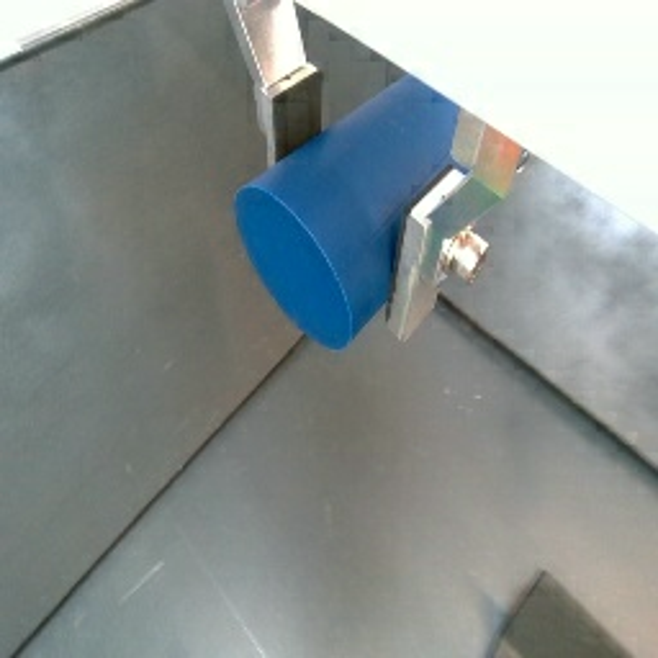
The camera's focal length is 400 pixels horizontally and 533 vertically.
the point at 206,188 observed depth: 286 mm
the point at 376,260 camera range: 124 mm
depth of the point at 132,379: 263 mm
